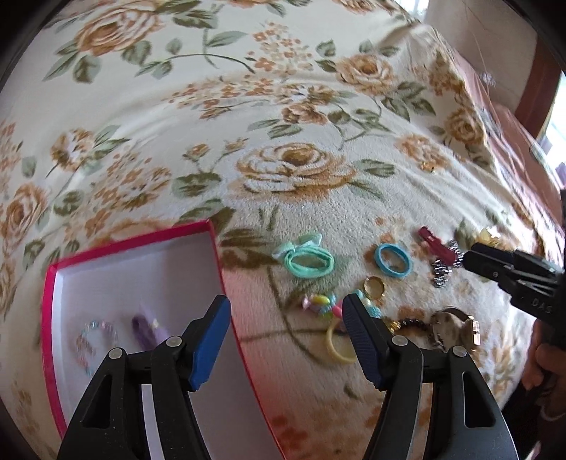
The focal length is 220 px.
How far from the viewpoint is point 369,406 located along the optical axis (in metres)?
0.127

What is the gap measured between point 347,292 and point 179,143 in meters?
0.307

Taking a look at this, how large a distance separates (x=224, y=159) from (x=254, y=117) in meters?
0.123

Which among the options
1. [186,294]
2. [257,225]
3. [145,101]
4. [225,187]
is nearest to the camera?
[186,294]

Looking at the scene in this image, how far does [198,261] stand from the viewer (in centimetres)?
18.6

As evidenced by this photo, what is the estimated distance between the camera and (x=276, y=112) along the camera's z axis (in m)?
0.338

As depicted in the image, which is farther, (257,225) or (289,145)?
(289,145)

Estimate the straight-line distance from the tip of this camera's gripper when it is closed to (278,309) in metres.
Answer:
0.052

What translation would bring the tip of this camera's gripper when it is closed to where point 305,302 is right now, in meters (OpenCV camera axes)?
(0.015, 0.013, 0.040)

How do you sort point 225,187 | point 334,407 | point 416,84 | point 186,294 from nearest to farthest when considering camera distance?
point 334,407 → point 186,294 → point 225,187 → point 416,84

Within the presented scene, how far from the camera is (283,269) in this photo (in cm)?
19.7

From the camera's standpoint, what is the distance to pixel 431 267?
0.665 feet

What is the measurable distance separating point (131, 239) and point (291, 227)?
15.9 centimetres

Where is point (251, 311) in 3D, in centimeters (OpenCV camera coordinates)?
(-3.0, 5.8, 17.5)

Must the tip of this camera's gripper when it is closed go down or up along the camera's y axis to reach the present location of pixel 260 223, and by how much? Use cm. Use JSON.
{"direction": "up", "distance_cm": 5.4}

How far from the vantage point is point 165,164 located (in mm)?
259

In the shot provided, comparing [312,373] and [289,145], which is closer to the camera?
[312,373]

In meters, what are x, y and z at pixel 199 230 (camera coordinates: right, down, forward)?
(-0.081, -0.011, 0.191)

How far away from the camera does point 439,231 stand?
229mm

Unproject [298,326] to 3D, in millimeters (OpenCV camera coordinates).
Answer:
(9, 69, 169)

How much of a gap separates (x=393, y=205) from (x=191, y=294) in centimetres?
24.4

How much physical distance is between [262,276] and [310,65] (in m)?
0.460

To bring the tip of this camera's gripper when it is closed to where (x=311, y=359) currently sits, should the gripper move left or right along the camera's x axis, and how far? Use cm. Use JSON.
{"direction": "right", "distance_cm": 2.0}

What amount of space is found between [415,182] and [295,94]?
0.962 ft

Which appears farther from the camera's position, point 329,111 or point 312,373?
point 329,111

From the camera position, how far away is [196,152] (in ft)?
0.890

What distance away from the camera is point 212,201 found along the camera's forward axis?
0.231 metres
